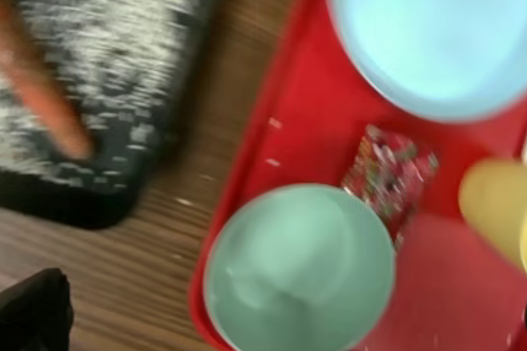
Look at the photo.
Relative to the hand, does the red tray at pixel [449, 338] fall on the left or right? Right.
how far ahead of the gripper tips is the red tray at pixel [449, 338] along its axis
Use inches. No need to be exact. About 8 inches.
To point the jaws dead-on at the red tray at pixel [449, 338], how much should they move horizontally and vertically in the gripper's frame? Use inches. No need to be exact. 5 inches right, 10 inches down.
